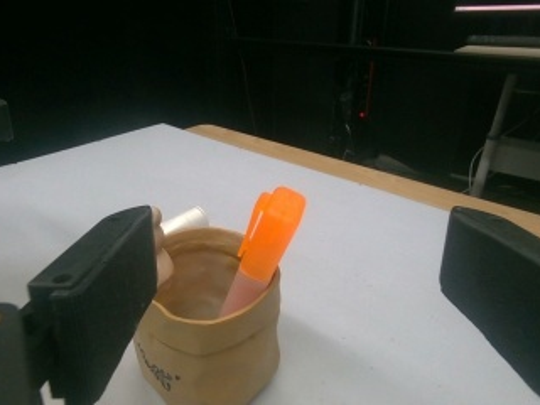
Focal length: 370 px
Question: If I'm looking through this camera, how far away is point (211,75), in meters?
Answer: 1.423m.

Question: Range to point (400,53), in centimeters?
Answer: 104.8cm.

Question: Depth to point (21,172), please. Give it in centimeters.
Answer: 46.8cm.

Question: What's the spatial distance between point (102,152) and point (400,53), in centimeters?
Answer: 87.8cm.

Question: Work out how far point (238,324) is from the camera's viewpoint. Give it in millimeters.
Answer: 156mm.

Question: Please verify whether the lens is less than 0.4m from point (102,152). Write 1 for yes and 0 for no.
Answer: 0

